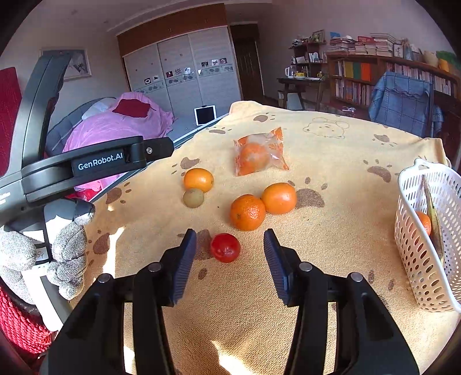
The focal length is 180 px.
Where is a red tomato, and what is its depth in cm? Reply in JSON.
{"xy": [225, 247], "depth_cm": 16.2}
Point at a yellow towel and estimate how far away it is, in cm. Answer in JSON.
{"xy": [331, 230], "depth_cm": 17.0}
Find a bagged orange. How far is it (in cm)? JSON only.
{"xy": [256, 155], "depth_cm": 26.1}
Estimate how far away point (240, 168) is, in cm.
27.9
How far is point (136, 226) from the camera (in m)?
0.236
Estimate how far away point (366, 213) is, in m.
0.170
